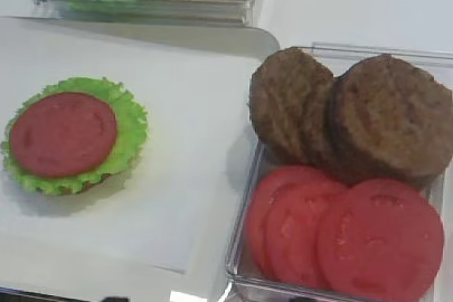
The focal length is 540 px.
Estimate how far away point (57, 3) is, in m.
0.496
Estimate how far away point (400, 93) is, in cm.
35.9
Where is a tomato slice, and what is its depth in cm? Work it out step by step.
Position in the image: (379, 239)
Opposite edges: (319, 227), (442, 251)
Span in pixels = sqrt((442 - 319)**2 + (251 - 227)**2) = 125 px
Actual span ~ 8.0 cm
Distance from the camera = focal length * actual span / span in pixels = 540 * 8.0 / 125 = 34.6 cm
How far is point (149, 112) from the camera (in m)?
0.449
